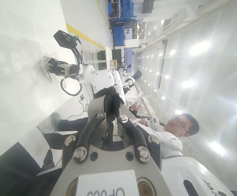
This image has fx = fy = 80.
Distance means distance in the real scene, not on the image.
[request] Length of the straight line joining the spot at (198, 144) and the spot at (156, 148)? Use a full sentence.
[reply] A string stretched from the spot at (198, 144) to the spot at (156, 148) would measure 545.5 cm.
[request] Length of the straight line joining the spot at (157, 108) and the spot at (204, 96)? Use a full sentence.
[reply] A string stretched from the spot at (157, 108) to the spot at (204, 96) would measure 248.4 cm.
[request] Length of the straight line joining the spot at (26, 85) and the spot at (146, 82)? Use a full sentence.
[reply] A string stretched from the spot at (26, 85) to the spot at (146, 82) would measure 717.6 cm.
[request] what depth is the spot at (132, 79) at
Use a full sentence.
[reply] From where the picture was taken, the spot at (132, 79) is about 217.6 cm away.
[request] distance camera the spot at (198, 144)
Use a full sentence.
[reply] The distance between the lens and the spot at (198, 144) is 358.7 cm.
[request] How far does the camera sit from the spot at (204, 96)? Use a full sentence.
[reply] The range from the camera to the spot at (204, 96) is 340.7 cm.
